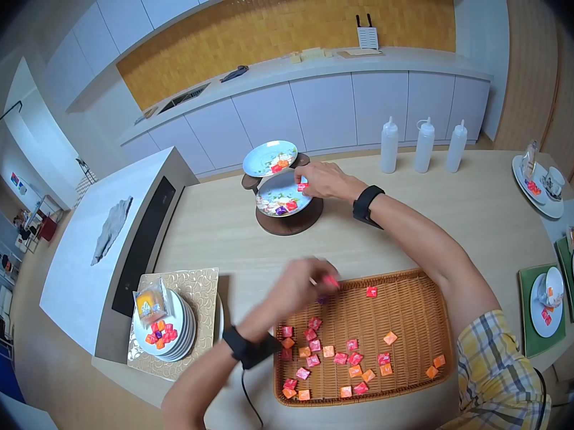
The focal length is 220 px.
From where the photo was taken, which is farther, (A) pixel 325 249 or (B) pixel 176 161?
(B) pixel 176 161

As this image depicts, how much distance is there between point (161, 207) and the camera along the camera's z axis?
2.247 ft

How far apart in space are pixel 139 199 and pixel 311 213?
56.2cm

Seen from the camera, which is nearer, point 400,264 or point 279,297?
point 279,297

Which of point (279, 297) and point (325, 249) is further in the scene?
point (325, 249)

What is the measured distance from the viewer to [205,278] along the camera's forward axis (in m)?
0.503

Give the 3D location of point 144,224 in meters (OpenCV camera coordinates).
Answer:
(-0.453, 0.027, 0.597)

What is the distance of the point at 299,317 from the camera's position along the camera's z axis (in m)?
0.432

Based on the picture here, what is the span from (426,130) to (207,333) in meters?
0.744

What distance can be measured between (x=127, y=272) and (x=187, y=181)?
47.8 cm

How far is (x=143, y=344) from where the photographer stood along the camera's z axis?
383mm

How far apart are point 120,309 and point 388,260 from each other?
27.77 inches

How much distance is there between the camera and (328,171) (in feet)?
1.342

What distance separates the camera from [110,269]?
45.9cm

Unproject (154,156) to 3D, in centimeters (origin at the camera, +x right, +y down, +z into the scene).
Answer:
(-51.4, -22.9, 72.9)

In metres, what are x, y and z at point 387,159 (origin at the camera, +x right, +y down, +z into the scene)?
(0.294, -0.163, 0.586)

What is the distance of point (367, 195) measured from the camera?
0.342 m

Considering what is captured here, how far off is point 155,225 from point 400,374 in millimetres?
797

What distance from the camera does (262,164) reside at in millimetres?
573

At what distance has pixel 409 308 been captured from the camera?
1.244 ft

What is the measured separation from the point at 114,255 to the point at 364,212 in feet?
2.153

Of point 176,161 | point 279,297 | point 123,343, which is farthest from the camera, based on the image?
point 176,161

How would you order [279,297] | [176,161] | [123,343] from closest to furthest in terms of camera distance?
[279,297] < [123,343] < [176,161]
